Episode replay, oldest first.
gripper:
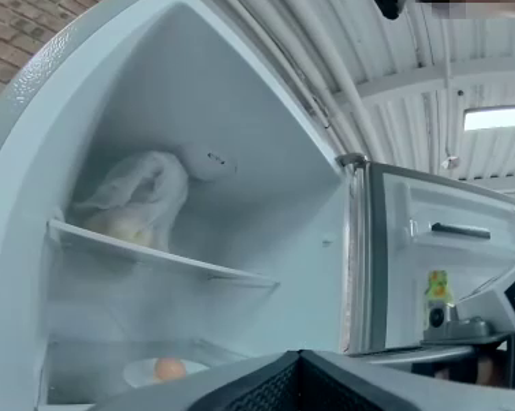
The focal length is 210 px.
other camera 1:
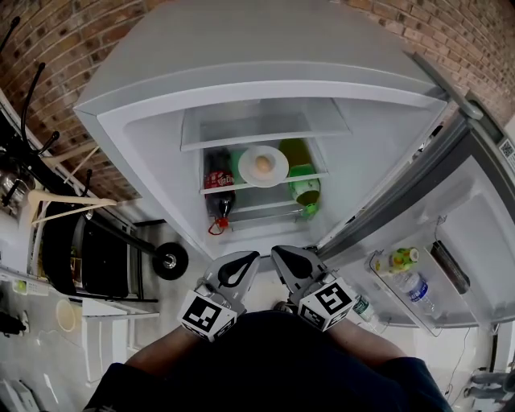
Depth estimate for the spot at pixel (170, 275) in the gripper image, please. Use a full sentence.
From the lens, the spot at pixel (170, 275) in the gripper image is about 55.3 centimetres away.
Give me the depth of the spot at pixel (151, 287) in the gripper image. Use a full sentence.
The spot at pixel (151, 287) in the gripper image lies at roughly 50.5 centimetres from the camera.
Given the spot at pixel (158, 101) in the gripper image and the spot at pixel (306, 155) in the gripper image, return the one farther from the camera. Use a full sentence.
Ranking the spot at pixel (158, 101) in the gripper image and the spot at pixel (306, 155) in the gripper image by depth, the farther comes out as the spot at pixel (306, 155) in the gripper image.
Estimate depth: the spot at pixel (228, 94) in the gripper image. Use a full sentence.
Measured from the camera, the spot at pixel (228, 94) in the gripper image is 29.6 centimetres away.
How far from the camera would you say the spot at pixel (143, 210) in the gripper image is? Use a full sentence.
The estimated depth of the spot at pixel (143, 210) in the gripper image from the camera is 37.5 centimetres.
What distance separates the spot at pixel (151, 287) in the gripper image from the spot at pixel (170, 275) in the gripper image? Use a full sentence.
A straight line from the spot at pixel (151, 287) in the gripper image to the spot at pixel (170, 275) in the gripper image would be 6.4 centimetres long.
